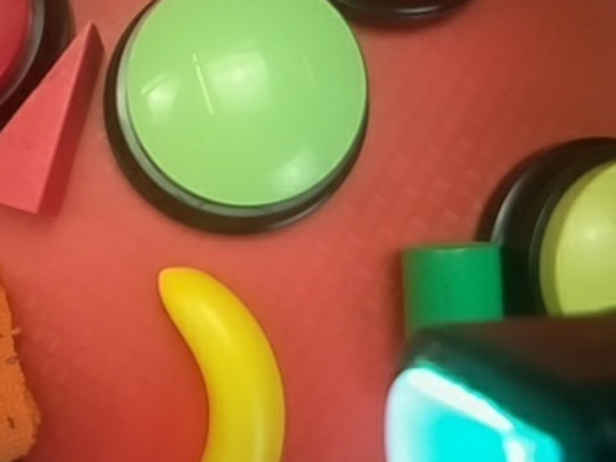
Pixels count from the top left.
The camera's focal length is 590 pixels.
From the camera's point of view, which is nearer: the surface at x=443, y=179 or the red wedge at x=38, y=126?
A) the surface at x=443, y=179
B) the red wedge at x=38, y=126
B) the red wedge at x=38, y=126
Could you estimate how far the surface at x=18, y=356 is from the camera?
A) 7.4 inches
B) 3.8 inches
A) 7.4 inches
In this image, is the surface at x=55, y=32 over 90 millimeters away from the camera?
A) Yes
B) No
A) Yes
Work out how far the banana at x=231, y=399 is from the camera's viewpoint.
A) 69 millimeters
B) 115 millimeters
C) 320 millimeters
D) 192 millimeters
D) 192 millimeters
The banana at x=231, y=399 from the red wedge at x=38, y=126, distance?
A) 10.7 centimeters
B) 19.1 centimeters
A) 10.7 centimeters
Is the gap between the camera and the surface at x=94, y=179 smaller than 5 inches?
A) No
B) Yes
A) No
